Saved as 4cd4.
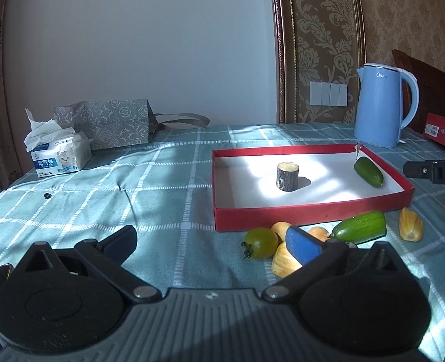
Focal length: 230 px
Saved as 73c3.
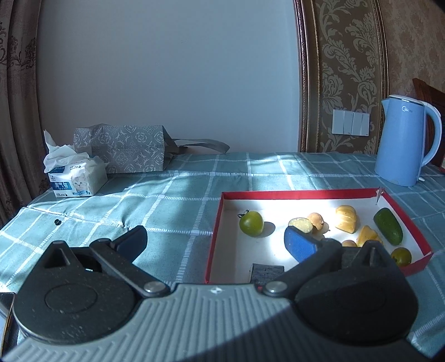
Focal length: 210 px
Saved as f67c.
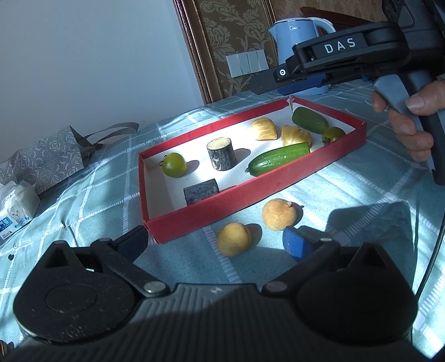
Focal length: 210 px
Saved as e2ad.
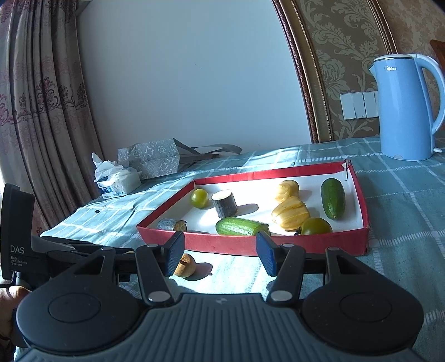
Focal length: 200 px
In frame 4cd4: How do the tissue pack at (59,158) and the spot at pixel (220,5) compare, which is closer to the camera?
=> The tissue pack at (59,158).
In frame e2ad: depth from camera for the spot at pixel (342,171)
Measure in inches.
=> ~12.2 inches.
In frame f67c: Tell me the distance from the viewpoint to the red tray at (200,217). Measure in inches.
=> ~7.6 inches.
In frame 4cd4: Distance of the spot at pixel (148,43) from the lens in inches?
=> ~26.8 inches.
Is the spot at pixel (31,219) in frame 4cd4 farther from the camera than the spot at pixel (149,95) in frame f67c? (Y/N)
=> N.
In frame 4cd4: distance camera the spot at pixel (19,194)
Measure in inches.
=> ~13.1 inches.
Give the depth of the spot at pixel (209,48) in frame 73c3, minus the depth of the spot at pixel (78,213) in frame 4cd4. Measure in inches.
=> 14.0 inches.
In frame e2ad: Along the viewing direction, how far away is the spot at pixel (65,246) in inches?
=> ~7.3 inches.
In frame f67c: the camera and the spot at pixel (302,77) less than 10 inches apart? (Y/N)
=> Y.
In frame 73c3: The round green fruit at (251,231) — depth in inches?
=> ~10.8 inches.
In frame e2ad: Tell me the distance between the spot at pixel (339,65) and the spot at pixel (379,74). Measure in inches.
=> ~10.5 inches.
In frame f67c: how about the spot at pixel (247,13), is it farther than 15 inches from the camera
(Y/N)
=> Y.
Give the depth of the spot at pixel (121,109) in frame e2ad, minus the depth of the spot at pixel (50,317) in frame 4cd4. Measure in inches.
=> 39.7 inches.
